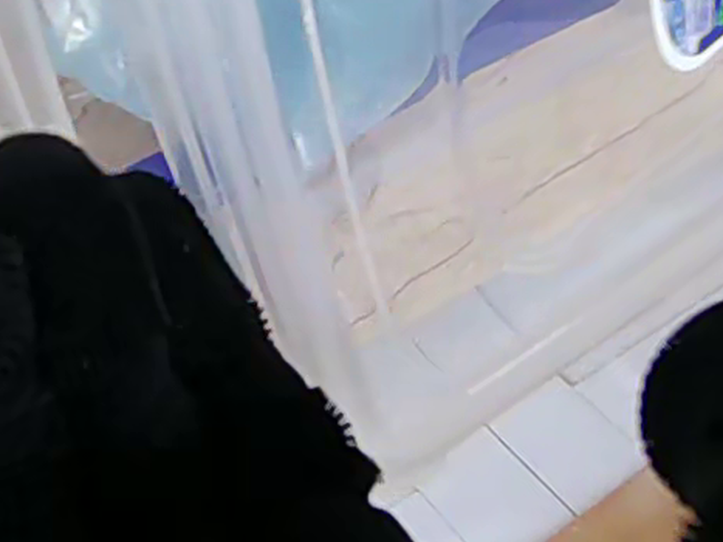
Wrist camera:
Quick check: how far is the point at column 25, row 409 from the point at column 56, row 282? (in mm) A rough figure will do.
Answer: 16 mm.
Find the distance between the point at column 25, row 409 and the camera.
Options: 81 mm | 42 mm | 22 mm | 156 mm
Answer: 81 mm
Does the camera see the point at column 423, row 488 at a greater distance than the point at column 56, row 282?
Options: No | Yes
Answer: Yes
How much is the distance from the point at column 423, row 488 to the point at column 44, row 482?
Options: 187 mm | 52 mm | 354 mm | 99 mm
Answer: 354 mm
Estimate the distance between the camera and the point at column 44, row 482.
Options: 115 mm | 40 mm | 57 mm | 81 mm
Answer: 81 mm
